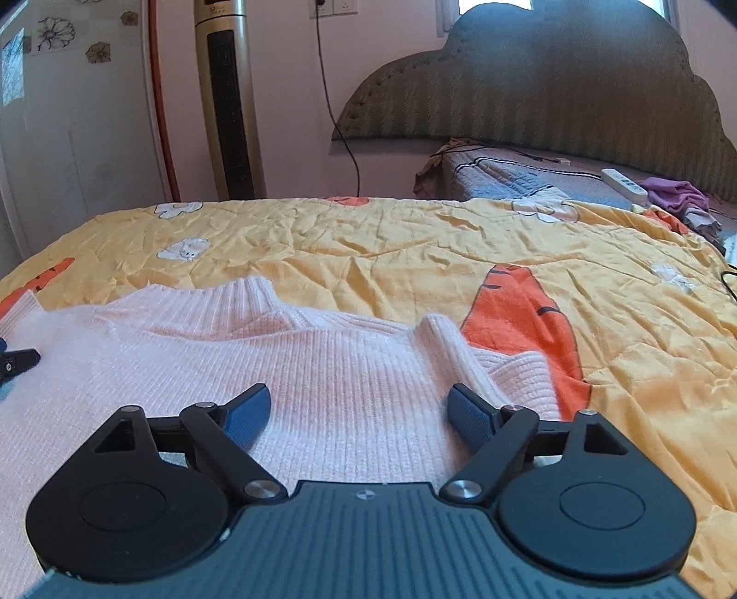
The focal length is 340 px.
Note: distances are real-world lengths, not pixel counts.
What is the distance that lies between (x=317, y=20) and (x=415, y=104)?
456mm

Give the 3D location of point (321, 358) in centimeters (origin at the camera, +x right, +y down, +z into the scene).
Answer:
(-2.1, 2.5, 17.1)

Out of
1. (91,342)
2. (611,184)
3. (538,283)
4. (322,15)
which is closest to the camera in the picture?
(91,342)

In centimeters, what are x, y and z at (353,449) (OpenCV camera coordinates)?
(-0.4, 5.1, 11.7)

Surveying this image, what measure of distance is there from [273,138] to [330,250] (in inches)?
38.61

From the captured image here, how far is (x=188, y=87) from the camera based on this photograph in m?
0.99

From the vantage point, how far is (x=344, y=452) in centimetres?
11.6

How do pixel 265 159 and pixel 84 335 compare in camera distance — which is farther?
pixel 265 159

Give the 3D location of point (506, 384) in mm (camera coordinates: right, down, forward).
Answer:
(66, 35, 146)

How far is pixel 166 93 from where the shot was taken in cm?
100.2

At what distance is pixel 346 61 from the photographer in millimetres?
918

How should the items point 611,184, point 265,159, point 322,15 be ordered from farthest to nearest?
point 265,159 > point 322,15 > point 611,184

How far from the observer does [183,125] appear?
1087 mm

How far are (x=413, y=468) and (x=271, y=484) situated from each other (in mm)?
65

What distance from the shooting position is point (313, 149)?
43.31 inches

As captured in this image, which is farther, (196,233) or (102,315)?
(196,233)

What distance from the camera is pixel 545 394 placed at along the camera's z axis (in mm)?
135

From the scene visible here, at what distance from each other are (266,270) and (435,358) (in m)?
0.19

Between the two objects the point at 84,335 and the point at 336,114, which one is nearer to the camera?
the point at 84,335

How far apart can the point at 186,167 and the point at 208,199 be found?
17.5cm

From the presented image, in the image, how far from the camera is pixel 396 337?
172 mm

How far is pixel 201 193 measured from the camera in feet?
4.12

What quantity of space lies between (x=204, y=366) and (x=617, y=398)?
8.95 inches
